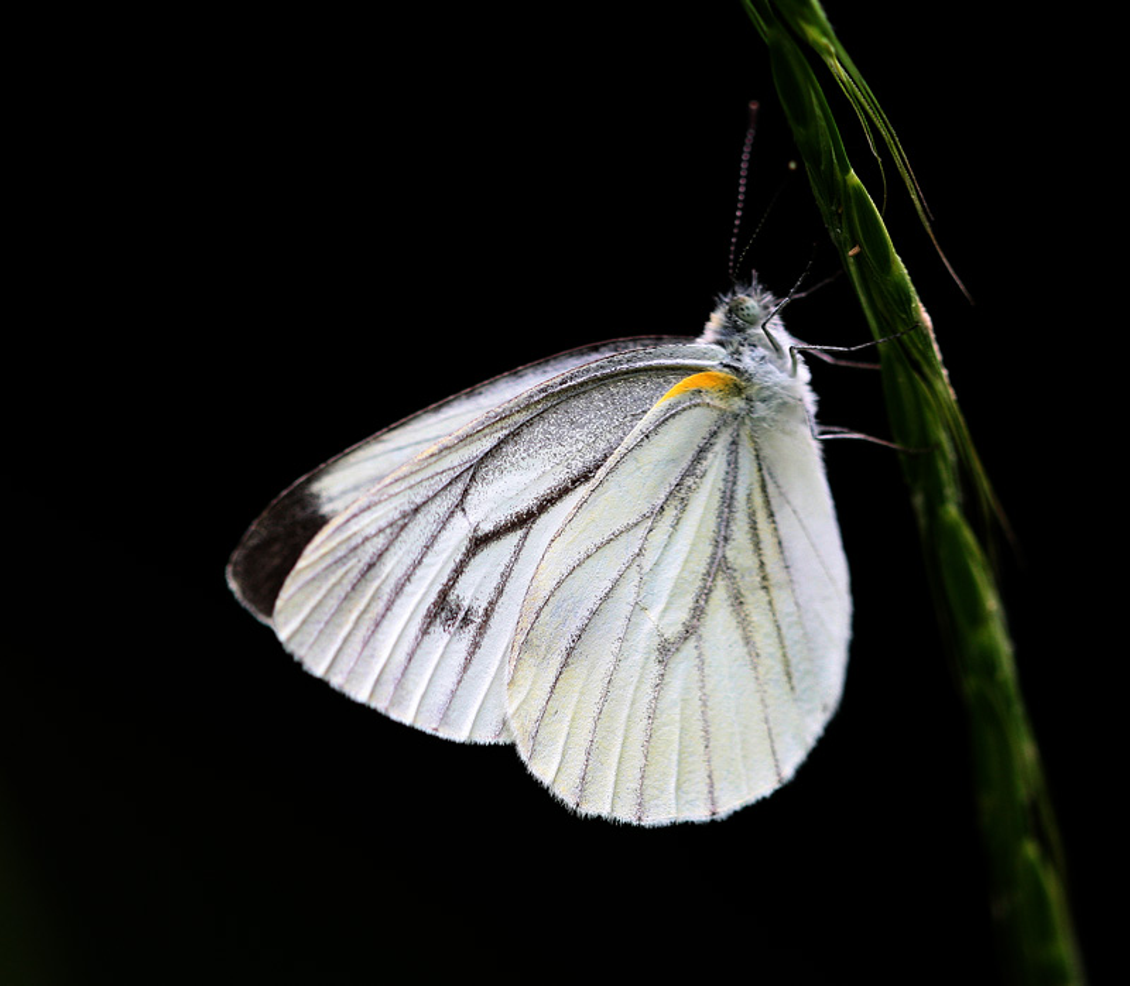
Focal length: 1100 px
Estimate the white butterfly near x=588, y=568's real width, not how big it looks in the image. It measures about 30 mm.
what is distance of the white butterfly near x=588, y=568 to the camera Its depth is about 54 mm.
